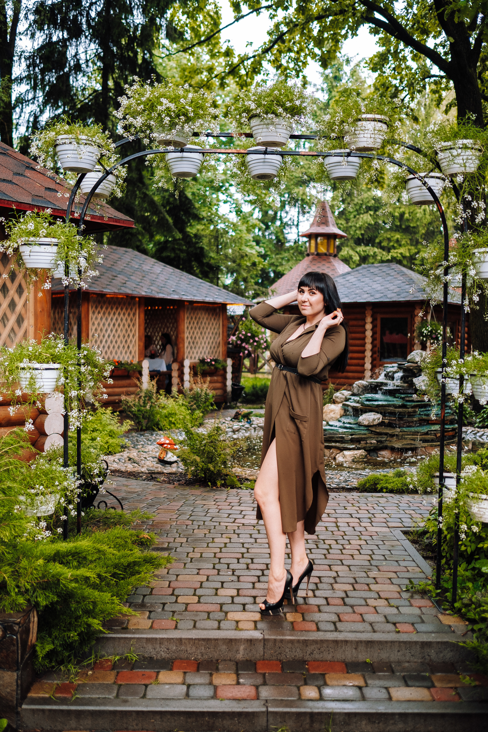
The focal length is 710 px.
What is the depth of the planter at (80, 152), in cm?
356.5
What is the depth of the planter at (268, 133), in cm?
358.5
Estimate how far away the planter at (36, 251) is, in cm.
368.4
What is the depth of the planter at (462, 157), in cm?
351.5
